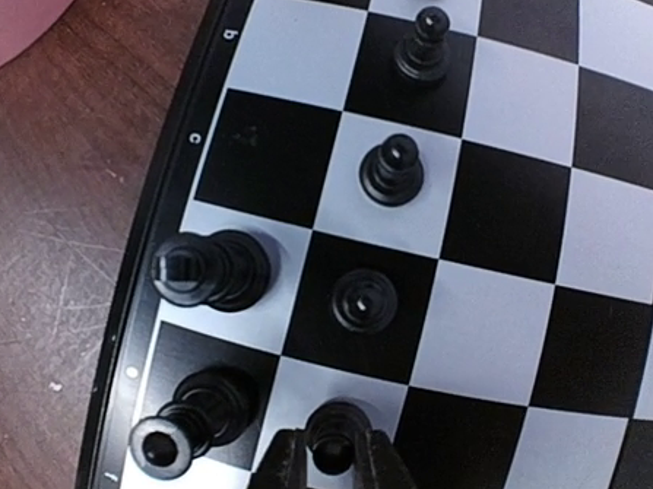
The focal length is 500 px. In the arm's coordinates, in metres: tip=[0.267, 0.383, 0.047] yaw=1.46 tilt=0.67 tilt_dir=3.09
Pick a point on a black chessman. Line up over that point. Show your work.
Black chessman: at (212, 393)
Where the gripper would land: (329, 452)
Error right in the picture ≈ -0.026 m
Error up in the picture ≈ 0.011 m
Picture right, in the arm's axes = (cos(yaw), sin(yaw)) = (cos(1.46), sin(1.46)) = (0.111, 0.994)
Picture up, in the arm's axes = (-sin(yaw), cos(yaw)) = (-0.994, 0.111)
Move = error right * picture right + error up * picture up = -0.026 * (0.111, 0.994) + 0.011 * (-0.994, 0.111) = (-0.014, -0.025) m
New position = tip + move = (0.267, 0.383) + (-0.014, -0.025) = (0.253, 0.358) m
Distance to move = sqrt((-0.014)^2 + (-0.025)^2) = 0.029 m
Lined up before the move (within 0.02 m)? 0.029 >= 0.02, so no
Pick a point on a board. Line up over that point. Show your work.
Board: at (571, 378)
Where the gripper would land: (329, 452)
Error right in the picture ≈ 0.061 m
Error up in the picture ≈ 0.010 m
Picture right, in the arm's axes = (cos(yaw), sin(yaw)) = (cos(1.46), sin(1.46)) = (0.111, 0.994)
Picture up, in the arm's axes = (-sin(yaw), cos(yaw)) = (-0.994, 0.111)
Move = error right * picture right + error up * picture up = 0.061 * (0.111, 0.994) + 0.010 * (-0.994, 0.111) = (-0.003, 0.062) m
New position = tip + move = (0.267, 0.383) + (-0.003, 0.062) = (0.264, 0.445) m
Distance to move = sqrt((-0.003)^2 + 0.062^2) = 0.062 m
Lined up before the move (within 0.02 m)? 0.062 >= 0.02, so no
